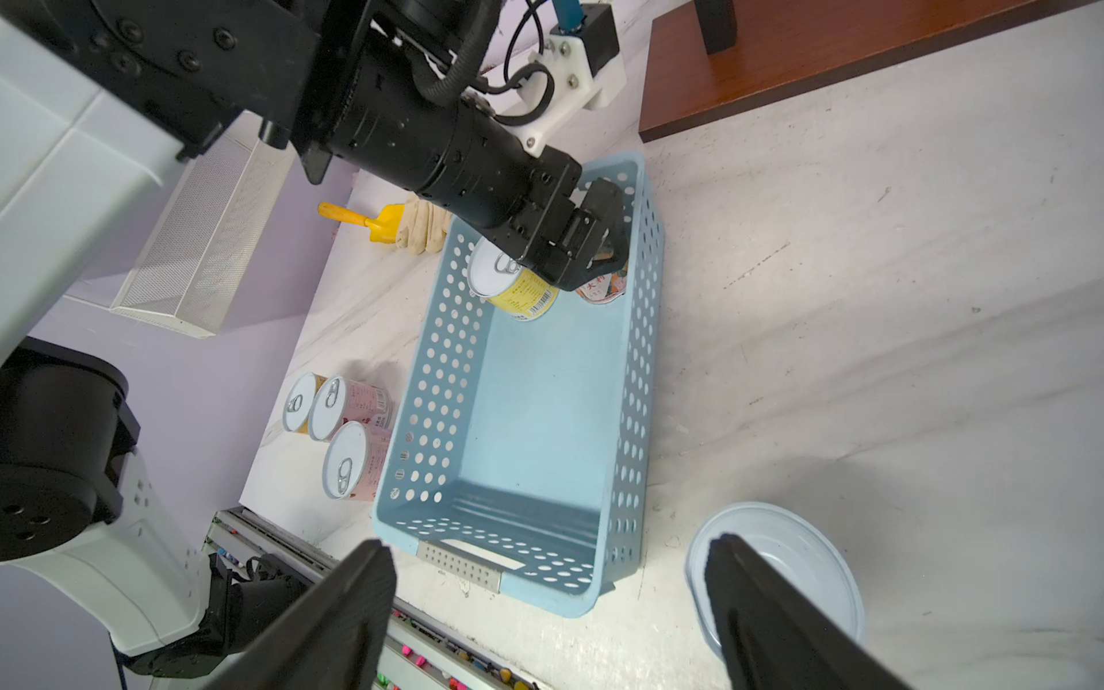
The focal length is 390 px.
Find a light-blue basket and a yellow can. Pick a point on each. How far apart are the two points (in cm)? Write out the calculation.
Light-blue basket: pixel (515, 470), depth ≈ 35.6 cm
Yellow can: pixel (500, 281), depth ≈ 36.4 cm
Difference across the image ≈ 16.4 cm
Depth difference = 36.4 - 35.6 = 0.8 cm
Distance = sqrt(difference across the image^2 + depth difference^2) = sqrt(16.4^2 + 0.8^2) = 16.4 cm
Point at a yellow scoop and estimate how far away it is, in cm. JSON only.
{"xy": [385, 226], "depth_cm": 64.3}
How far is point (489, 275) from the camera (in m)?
0.375
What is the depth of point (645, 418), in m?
0.286
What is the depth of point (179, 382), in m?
0.619
